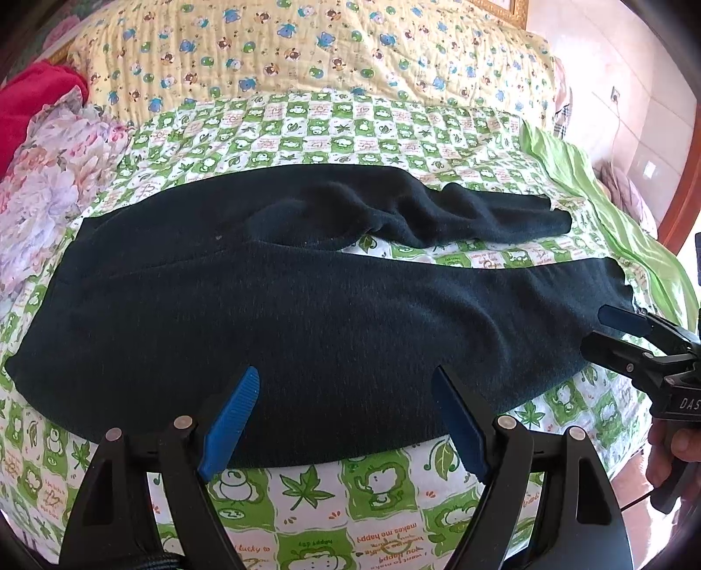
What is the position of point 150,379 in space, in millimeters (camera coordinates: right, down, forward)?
(-125, 55, 135)

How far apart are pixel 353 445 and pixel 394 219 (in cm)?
19.3

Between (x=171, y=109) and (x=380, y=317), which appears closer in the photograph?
(x=380, y=317)

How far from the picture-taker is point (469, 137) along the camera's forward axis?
0.457 metres

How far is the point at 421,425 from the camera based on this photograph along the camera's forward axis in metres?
0.140

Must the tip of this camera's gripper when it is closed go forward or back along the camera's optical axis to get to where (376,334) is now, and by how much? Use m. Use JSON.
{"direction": "forward", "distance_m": 0.042}

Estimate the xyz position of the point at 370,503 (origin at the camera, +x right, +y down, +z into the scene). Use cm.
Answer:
(1.4, 11.4, 11.5)

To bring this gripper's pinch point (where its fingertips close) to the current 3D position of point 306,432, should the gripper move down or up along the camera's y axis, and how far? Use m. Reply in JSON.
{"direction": "down", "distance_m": 0.041}

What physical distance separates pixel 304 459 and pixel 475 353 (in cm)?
13.3

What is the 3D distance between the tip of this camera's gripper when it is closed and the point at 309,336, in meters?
0.043

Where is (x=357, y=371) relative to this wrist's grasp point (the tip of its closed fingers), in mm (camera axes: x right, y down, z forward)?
(8, 11, 26)

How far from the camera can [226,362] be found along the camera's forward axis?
0.150m

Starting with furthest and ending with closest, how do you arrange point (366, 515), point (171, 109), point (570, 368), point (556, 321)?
point (171, 109), point (556, 321), point (570, 368), point (366, 515)

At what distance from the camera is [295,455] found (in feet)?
0.413

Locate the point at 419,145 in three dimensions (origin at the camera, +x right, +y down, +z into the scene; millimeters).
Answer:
(132, -262, 412)

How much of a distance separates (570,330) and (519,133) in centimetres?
57.1

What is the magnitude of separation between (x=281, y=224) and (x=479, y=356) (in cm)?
19.6

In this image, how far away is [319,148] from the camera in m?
0.369

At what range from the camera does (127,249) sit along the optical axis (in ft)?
0.654

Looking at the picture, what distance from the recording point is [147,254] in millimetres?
199

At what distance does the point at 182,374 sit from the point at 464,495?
18.9 cm

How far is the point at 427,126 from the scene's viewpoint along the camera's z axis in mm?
440

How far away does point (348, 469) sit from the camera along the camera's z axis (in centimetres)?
12.6

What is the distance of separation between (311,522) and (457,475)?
0.290 feet

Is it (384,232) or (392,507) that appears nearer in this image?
(392,507)

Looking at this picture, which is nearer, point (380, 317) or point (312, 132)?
point (380, 317)

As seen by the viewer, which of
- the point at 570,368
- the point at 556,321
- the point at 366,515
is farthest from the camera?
the point at 556,321
